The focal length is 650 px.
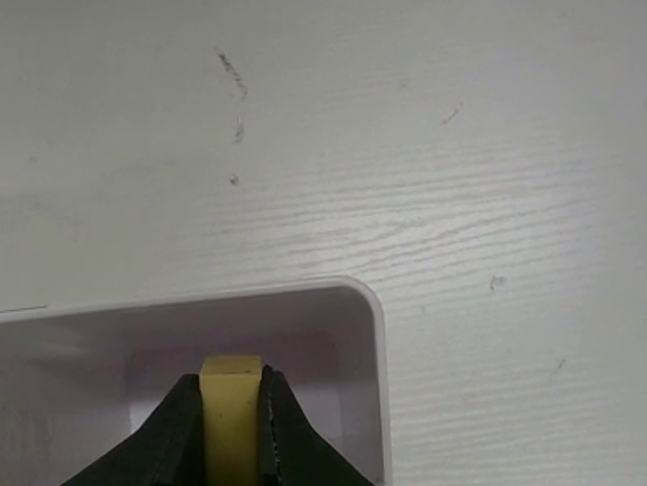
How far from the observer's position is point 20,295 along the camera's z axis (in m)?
0.274

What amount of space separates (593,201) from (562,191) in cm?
1.3

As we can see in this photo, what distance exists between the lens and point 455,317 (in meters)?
0.272

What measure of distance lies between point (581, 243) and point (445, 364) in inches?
2.95

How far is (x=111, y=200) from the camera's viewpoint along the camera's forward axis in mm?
283

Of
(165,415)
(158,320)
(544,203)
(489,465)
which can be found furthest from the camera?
(544,203)

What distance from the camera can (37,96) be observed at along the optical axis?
29.2 cm

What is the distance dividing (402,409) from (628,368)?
0.298ft

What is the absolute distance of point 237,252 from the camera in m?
0.278

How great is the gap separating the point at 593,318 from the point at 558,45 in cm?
11.7

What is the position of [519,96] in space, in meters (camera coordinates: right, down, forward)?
(0.082, -0.061, 0.290)

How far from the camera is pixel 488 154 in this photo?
28.5 centimetres

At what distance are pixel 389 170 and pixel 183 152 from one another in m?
0.090

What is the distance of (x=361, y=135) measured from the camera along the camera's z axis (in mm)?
287

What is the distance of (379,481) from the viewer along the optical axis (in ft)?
0.517

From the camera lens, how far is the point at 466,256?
27.7 cm

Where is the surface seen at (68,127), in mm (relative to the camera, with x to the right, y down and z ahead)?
(-115, -52, 289)

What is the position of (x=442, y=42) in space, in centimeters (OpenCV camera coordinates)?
(5.0, -8.6, 29.5)

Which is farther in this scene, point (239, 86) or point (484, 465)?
point (239, 86)

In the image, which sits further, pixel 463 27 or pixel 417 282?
pixel 463 27

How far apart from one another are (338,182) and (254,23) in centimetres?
8.2

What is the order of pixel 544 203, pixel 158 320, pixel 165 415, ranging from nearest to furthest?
pixel 165 415 < pixel 158 320 < pixel 544 203
